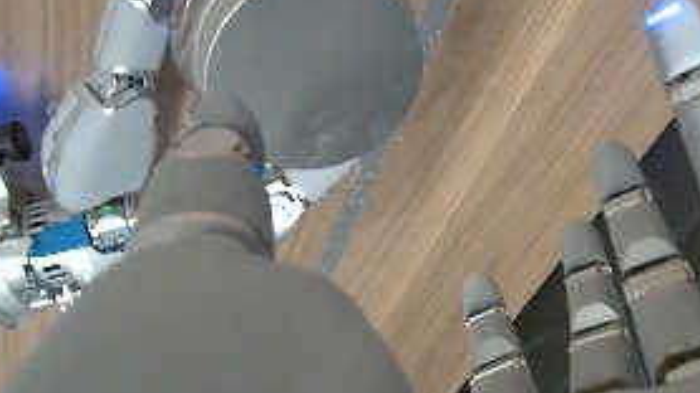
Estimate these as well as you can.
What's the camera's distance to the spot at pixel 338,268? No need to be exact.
~18 inches
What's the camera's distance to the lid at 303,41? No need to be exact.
~8 inches
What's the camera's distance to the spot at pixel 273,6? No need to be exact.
~8 inches
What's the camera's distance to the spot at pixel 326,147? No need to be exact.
~9 inches
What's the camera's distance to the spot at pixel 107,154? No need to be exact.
~11 inches
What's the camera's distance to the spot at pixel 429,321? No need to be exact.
~21 inches
